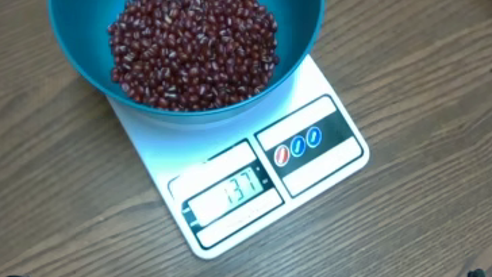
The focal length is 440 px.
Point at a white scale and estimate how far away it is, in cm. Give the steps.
Location: (238, 168)
Edges: (156, 183), (330, 87)
Span in pixels = √((330 - 156)² + (183 - 87)²) = 199 px
Physical span ≈ 15.0 cm
Distance from the camera = focal length × physical span / span in pixels = 440 × 15.0 / 199 = 33.2 cm
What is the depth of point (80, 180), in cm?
33.1
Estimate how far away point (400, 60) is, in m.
0.38
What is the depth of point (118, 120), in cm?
34.6
